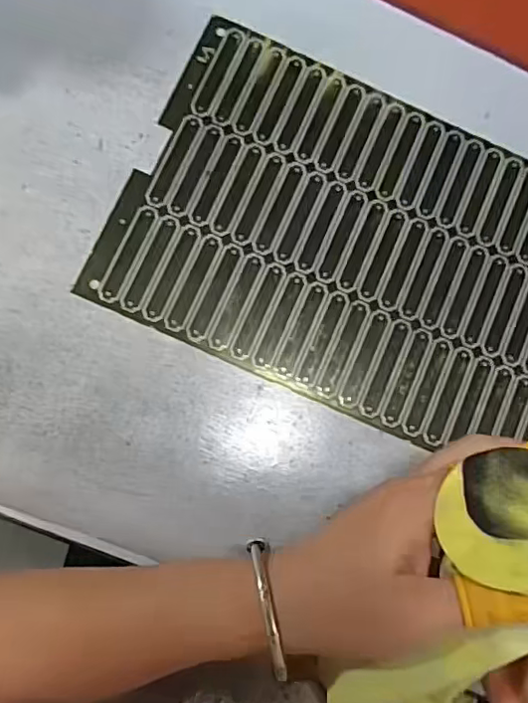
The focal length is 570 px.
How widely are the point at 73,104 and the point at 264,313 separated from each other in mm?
166

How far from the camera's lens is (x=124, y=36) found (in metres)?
0.358

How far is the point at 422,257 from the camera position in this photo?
343mm

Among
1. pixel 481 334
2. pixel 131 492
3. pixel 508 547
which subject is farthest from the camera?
pixel 481 334

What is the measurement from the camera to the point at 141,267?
0.330 meters

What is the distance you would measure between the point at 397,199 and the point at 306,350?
110 mm

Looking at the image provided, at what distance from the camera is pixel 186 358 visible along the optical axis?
320mm

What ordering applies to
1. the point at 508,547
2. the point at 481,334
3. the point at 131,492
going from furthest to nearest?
the point at 481,334, the point at 131,492, the point at 508,547

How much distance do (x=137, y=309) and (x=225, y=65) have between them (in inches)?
6.31

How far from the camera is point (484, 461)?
210 millimetres

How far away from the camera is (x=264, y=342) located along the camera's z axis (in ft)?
1.069

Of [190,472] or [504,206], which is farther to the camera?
[504,206]

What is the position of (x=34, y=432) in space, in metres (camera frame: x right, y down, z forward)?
(-0.123, 0.044, 0.305)

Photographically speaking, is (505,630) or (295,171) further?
(295,171)

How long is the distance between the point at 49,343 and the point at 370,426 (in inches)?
7.29

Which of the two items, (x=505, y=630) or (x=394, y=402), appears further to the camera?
(x=394, y=402)

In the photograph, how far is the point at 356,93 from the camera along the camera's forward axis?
1.187ft

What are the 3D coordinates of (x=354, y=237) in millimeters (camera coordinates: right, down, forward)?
(54, -67, 343)

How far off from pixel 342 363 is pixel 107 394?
13.3 cm

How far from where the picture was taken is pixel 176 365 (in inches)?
12.53

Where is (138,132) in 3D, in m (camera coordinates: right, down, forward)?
(-0.073, -0.127, 0.347)

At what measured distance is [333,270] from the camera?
0.337 meters

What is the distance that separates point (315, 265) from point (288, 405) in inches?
3.30
